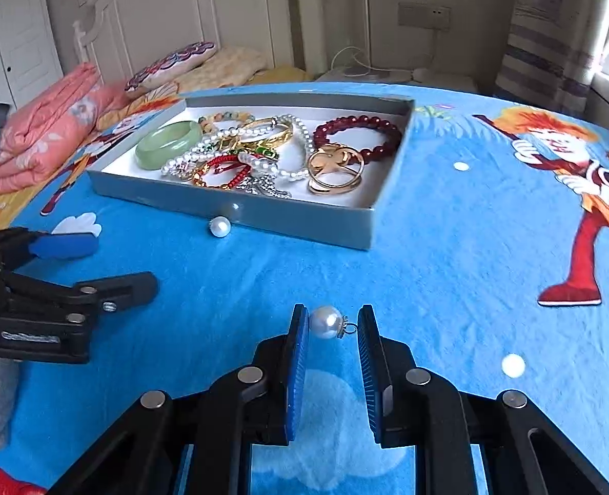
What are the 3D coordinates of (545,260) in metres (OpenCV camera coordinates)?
(0.150, 0.010, 0.155)

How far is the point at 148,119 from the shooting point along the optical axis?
42.9 centimetres

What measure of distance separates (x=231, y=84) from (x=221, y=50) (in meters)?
0.260

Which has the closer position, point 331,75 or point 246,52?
point 331,75

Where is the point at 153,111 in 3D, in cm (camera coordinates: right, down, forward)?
(-26.3, -22.8, 45.9)

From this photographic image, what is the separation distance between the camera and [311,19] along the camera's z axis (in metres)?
0.885

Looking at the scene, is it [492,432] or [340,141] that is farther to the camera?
[340,141]

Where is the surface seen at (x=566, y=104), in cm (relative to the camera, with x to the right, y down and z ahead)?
(47.5, -26.2, 38.4)

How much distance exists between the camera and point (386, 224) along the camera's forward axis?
0.197m

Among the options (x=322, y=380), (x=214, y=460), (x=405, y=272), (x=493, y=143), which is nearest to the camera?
(x=214, y=460)

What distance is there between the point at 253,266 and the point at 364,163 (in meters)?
0.121

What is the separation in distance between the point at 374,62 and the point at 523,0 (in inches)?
22.80

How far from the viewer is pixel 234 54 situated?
98.3 centimetres

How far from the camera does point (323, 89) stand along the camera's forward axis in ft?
1.295

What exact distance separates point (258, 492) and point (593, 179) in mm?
354

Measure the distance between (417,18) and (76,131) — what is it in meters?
1.269

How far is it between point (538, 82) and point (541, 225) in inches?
24.99

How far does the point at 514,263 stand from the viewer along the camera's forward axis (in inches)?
6.25

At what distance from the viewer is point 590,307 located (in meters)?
0.126

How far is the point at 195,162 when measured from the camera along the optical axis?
0.264 m

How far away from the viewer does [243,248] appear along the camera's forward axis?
20.0 centimetres

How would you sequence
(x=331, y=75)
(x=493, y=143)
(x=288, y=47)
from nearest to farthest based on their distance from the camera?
(x=493, y=143) < (x=331, y=75) < (x=288, y=47)
